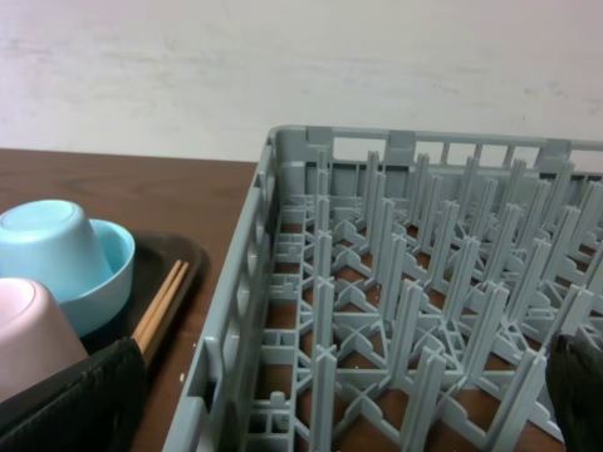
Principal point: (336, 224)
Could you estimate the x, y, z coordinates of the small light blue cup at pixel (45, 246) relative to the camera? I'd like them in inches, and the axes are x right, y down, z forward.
(-7.6, 0.6, 10.5)
